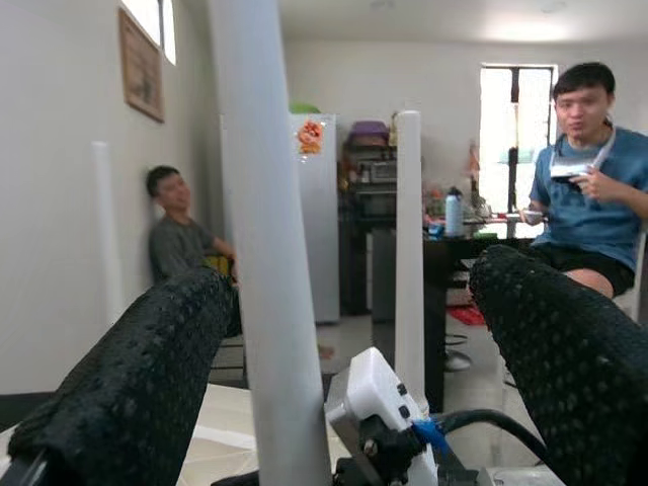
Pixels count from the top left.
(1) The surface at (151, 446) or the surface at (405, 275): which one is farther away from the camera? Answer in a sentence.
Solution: Seen from the camera, of the surface at (151, 446) and the surface at (405, 275) the further one is the surface at (405, 275).
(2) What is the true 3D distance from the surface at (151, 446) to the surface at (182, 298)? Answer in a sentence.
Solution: As the crow flies, the surface at (151, 446) to the surface at (182, 298) is 2.6 centimeters.
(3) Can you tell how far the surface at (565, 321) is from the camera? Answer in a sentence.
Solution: The distance between the lens and the surface at (565, 321) is 6.9 centimeters.
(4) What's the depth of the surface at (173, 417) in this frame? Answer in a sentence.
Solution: The surface at (173, 417) appears at a camera distance of 6.7 centimeters.
